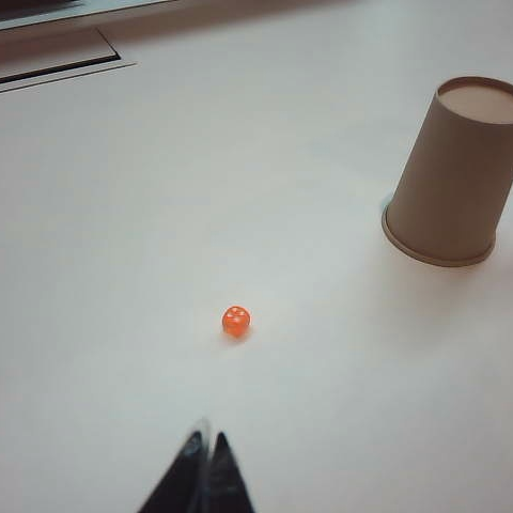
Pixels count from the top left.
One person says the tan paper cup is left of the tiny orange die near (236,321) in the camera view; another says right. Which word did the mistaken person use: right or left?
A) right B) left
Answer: B
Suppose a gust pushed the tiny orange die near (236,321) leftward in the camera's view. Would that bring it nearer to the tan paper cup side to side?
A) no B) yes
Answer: A
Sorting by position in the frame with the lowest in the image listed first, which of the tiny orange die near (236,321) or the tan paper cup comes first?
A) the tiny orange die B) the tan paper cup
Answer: A
